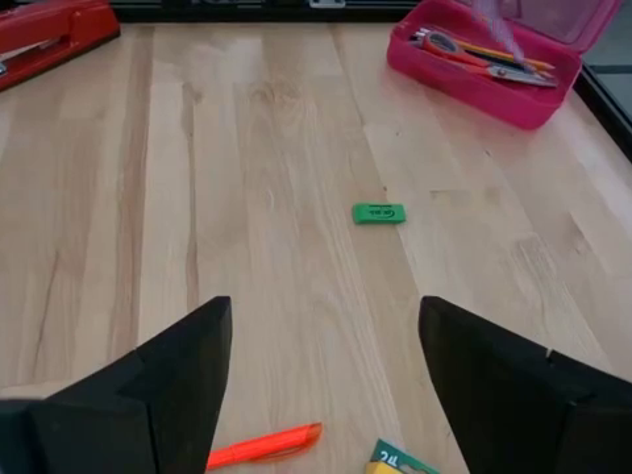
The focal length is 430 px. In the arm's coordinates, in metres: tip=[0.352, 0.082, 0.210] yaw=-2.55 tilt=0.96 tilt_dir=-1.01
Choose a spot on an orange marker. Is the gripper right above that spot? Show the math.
Orange marker: at (279, 445)
Where the gripper would land: (285, 445)
Error right in the image ≈ -0.004 m
Error up in the image ≈ 0.000 m
Image right, in the arm's axes = (cos(yaw), sin(yaw)) = (cos(-2.55), sin(-2.55)) = (-0.830, -0.558)
Image up, in the arm's axes = (-sin(yaw), cos(yaw)) = (0.558, -0.830)
Move = error right × image right + error up × image up = -0.004 × (-0.830, -0.558) + 0.000 × (0.558, -0.830) = (0.003, 0.002) m
Target = tip + move = (0.352, 0.082) + (0.003, 0.002) = (0.355, 0.084) m
Distance to move = √(0.003² + 0.002²) = 0.004 m
Lined up (within 0.02 m)? 0.004 < 0.02, so yes
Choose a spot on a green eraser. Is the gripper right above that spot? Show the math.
Green eraser: at (370, 212)
Where the gripper would land: (285, 445)
Error right in the image ≈ 0.081 m
Error up in the image ≈ 0.202 m
Image right, in the arm's axes = (cos(yaw), sin(yaw)) = (cos(-2.55), sin(-2.55)) = (-0.830, -0.558)
Image up, in the arm's axes = (-sin(yaw), cos(yaw)) = (0.558, -0.830)
Move = error right × image right + error up × image up = 0.081 × (-0.830, -0.558) + 0.202 × (0.558, -0.830) = (0.045, -0.213) m
Target = tip + move = (0.352, 0.082) + (0.045, -0.213) = (0.397, -0.131) m
Distance to move = √(0.045² + (-0.213)²) = 0.218 m
Lined up (within 0.02 m)? 0.218 ≥ 0.02, so no
